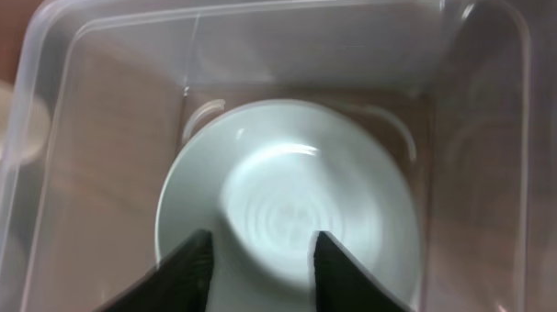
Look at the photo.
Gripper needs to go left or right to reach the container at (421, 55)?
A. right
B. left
A
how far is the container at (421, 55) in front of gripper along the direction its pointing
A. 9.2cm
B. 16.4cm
A
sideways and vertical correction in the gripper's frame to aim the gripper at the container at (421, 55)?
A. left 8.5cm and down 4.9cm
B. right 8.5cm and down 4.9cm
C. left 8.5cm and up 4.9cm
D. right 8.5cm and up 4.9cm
D
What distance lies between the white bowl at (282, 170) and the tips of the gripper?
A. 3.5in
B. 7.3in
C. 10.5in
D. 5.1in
A
